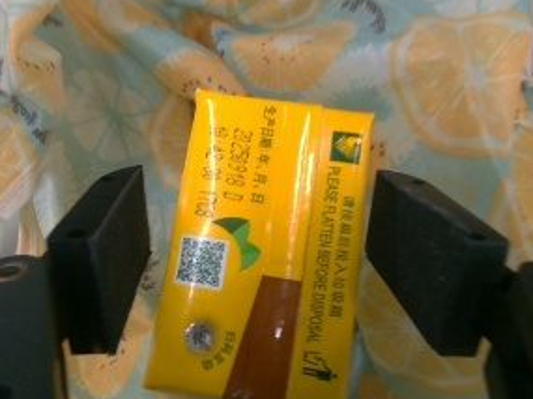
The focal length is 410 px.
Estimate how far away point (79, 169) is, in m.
0.163
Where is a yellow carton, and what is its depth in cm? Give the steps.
Location: (253, 341)
Edges: (172, 238), (357, 265)
Size in pixels = sqrt((357 - 172)**2 + (265 - 238)**2) = 187 px
True size ~ 3.8 cm
Depth = focal length * true size / size in pixels = 410 * 3.8 / 187 = 8.3 cm
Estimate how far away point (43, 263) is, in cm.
7.4
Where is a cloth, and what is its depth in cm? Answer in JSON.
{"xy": [96, 53], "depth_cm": 14.4}
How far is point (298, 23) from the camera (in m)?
0.166
